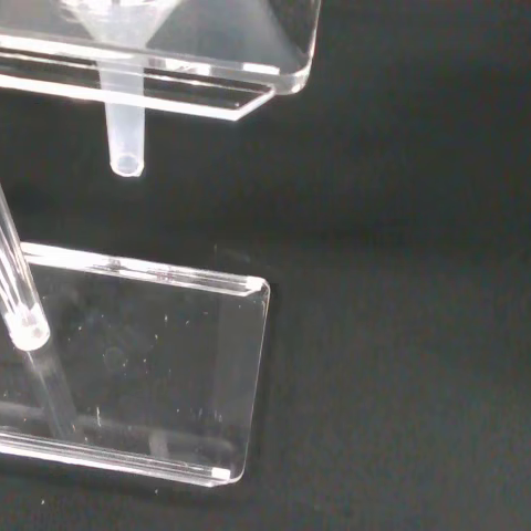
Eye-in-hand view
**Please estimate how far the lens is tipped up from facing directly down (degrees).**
37°.

